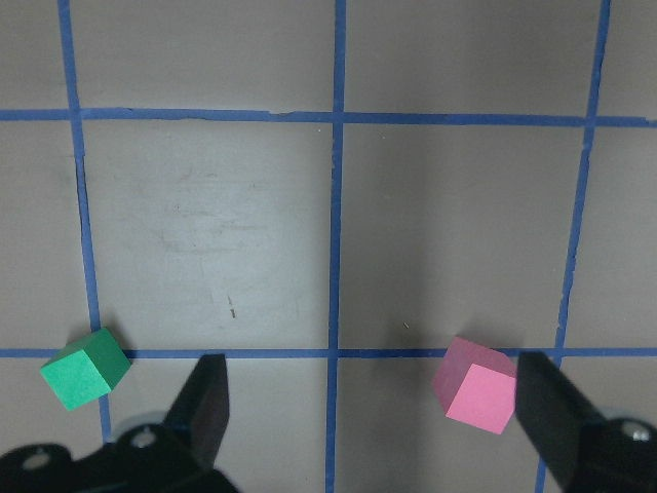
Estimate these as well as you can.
Measured from the camera, the point at [219, 80] is 17 inches away.
The camera sees the point at [519, 96] at a depth of 17 inches.
From where the picture was taken, the point at [570, 176] is about 18 inches away.
